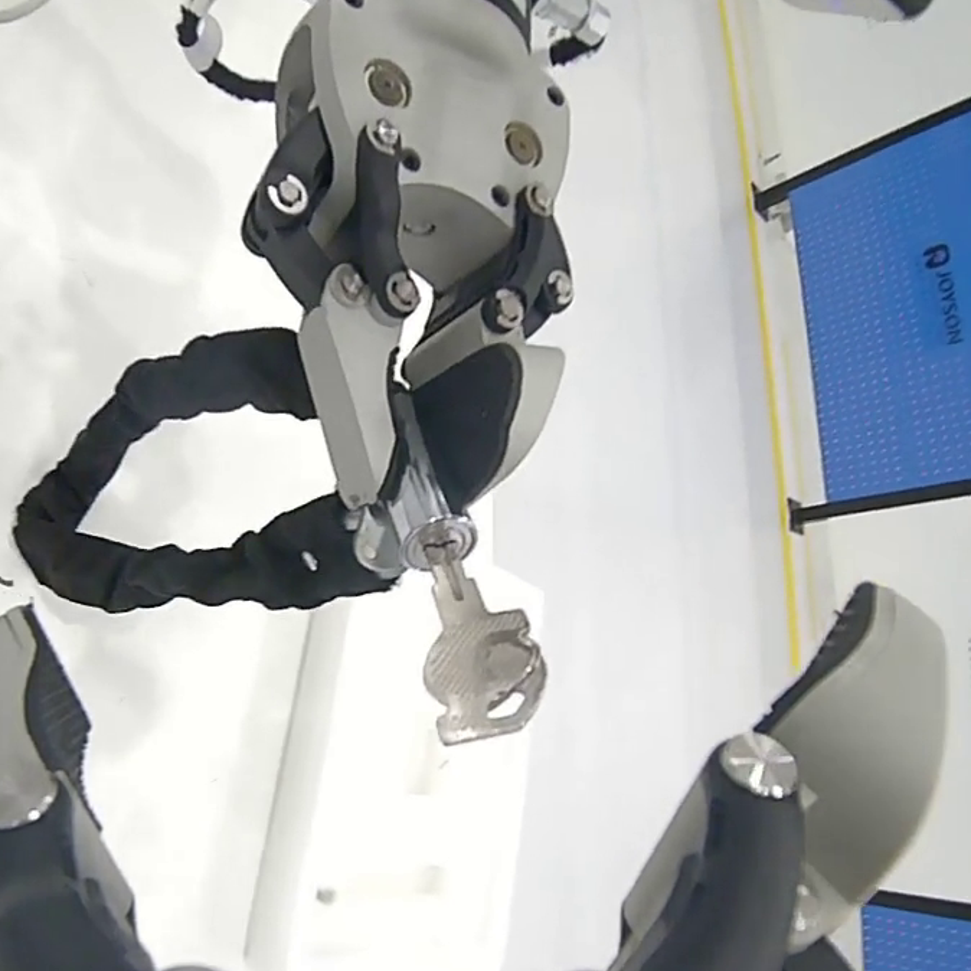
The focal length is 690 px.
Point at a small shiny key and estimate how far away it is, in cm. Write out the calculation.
Position in the image: (486, 667)
Opposite edges: (430, 652), (540, 652)
Span in pixels = 540 - 430 = 110 px
Real span: about 2.5 cm
Distance from the camera = focal length * real span / span in pixels = 690 * 2.5 / 110 = 15.7 cm
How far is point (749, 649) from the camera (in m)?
2.475
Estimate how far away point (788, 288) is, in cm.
333.0
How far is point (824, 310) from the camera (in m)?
3.128
